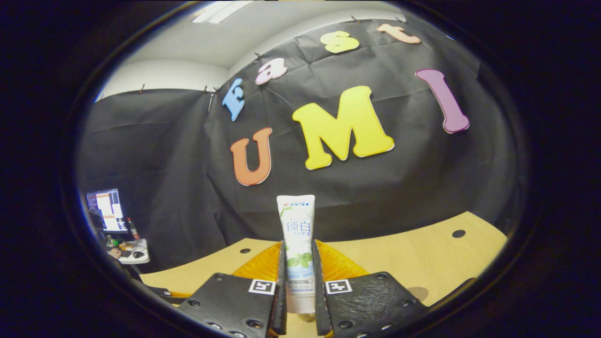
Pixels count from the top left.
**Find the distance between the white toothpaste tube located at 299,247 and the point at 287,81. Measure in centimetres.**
It's about 85.4 centimetres.

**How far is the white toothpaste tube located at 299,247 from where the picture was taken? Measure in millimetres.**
It's about 111 millimetres away.

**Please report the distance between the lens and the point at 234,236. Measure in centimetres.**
It's roughly 93.0 centimetres from the lens.

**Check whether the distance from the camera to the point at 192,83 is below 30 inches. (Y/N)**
N.

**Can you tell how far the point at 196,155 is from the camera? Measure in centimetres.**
It's about 97.7 centimetres away.

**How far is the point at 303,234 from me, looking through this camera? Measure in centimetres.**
Roughly 12.2 centimetres from the viewpoint.

